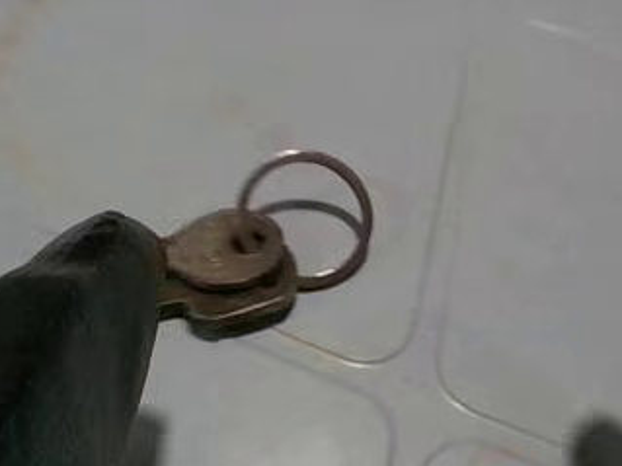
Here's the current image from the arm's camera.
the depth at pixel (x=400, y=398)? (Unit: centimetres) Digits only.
13.6
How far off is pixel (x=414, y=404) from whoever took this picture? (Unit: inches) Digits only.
5.3
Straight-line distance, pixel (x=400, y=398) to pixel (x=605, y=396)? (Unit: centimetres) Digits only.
3.7
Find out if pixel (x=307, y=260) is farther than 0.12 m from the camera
yep
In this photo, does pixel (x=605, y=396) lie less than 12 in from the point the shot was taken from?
yep
